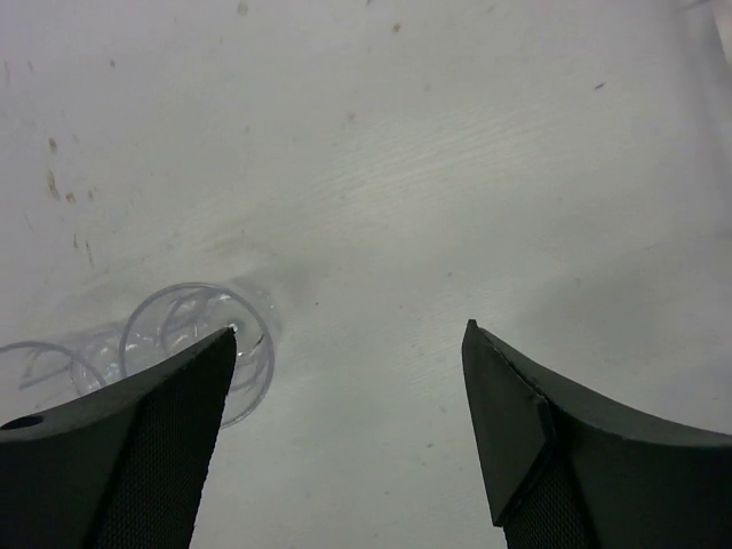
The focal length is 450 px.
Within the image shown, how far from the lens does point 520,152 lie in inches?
12.96

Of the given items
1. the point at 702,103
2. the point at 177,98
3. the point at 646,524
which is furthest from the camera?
the point at 702,103

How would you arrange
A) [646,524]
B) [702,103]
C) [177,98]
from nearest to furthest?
1. [646,524]
2. [177,98]
3. [702,103]

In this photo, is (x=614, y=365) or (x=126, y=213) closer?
(x=126, y=213)

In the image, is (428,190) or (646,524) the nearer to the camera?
(646,524)

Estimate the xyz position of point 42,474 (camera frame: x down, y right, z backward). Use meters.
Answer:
(0.028, -0.047, -0.062)

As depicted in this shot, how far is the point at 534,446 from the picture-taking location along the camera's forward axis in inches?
3.69

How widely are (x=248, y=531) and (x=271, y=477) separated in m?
0.049

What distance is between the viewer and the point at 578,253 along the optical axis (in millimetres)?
340

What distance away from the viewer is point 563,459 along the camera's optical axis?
85 millimetres

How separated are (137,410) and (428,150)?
280mm

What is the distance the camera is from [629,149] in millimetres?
334

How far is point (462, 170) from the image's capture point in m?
0.328

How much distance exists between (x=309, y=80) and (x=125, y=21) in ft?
0.430

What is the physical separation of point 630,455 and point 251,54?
330mm

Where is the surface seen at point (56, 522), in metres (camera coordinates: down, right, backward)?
(0.036, -0.047, -0.065)

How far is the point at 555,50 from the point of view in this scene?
1.059 feet

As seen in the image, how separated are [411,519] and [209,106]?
1.148ft

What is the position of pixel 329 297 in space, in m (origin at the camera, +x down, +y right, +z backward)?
(0.015, -0.032, -0.332)

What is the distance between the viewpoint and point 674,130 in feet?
1.097

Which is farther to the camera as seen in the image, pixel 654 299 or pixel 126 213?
pixel 654 299

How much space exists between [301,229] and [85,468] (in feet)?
0.863

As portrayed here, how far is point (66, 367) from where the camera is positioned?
1.069 ft
